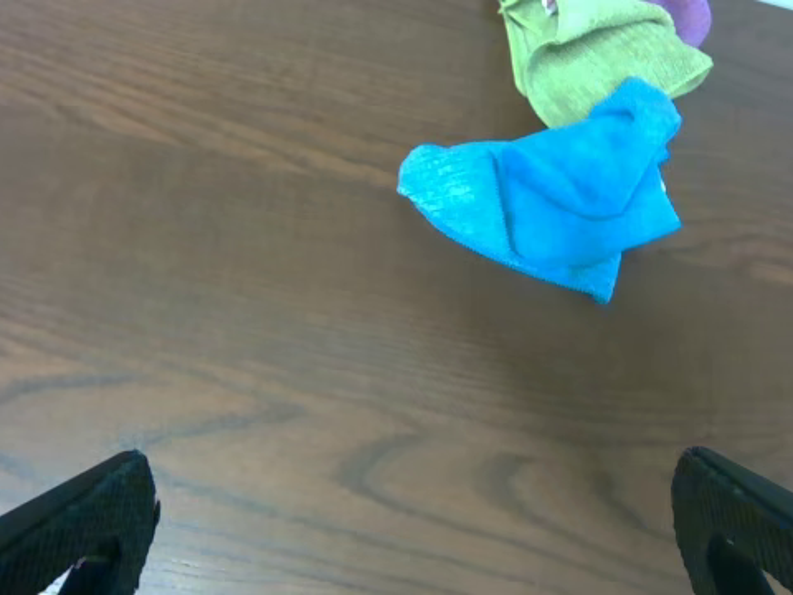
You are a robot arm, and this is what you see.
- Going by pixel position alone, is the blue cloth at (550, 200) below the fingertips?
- no
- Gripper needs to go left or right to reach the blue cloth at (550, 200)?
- right
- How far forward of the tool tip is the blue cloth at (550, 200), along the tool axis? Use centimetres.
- 34.1 centimeters
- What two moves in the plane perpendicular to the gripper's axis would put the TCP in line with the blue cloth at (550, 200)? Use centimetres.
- right by 11.2 centimeters / down by 3.6 centimeters
